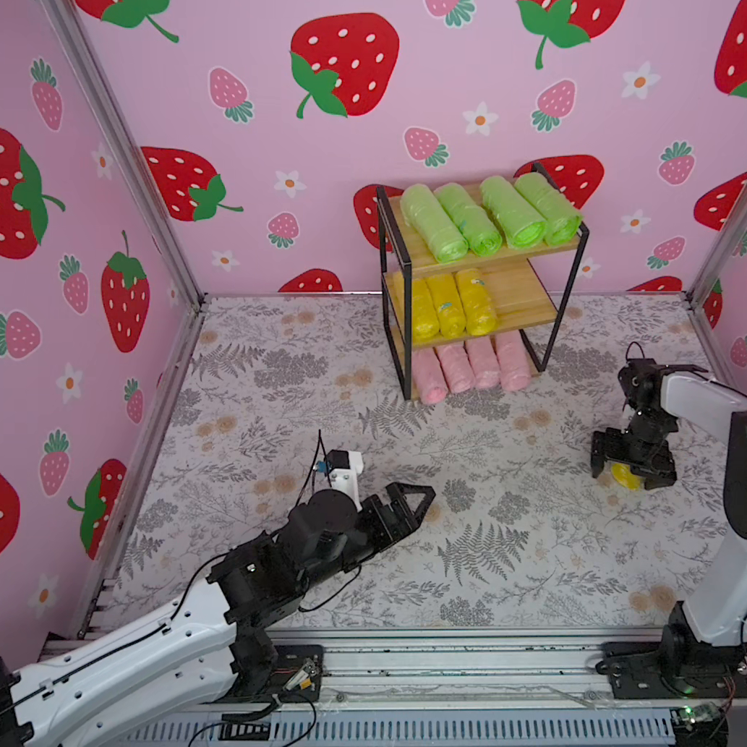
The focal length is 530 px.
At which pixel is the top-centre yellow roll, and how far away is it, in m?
(451, 314), 0.902 m
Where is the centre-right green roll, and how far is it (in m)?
(561, 223), 0.803 m
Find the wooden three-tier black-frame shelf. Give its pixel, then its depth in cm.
(531, 283), 102.9 cm
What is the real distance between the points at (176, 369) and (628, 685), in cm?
101.2
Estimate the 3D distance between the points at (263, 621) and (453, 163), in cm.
82.9
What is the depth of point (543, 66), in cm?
88.3
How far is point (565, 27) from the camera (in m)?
0.83
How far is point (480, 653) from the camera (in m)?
0.78
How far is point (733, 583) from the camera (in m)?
0.57
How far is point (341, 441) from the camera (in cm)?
99.4
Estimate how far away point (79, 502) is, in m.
0.85
